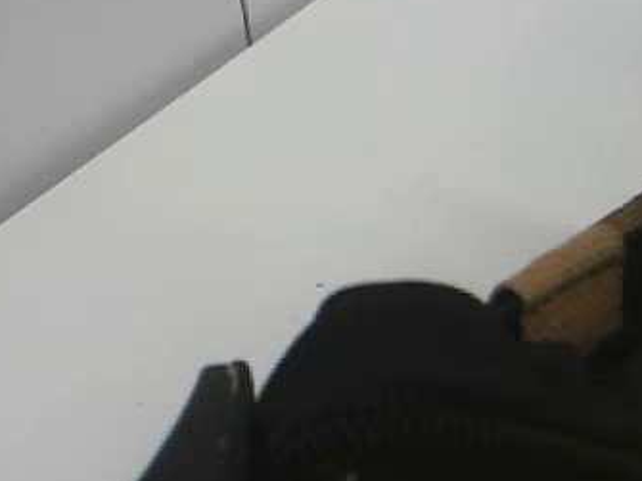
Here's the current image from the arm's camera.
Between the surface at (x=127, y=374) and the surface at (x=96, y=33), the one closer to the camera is the surface at (x=127, y=374).
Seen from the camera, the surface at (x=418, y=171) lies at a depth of 481 millimeters.
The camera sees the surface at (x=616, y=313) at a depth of 179 millimeters.
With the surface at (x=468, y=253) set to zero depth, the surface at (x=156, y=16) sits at 91 millimeters.
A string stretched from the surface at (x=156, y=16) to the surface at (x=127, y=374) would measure 224 millimeters.
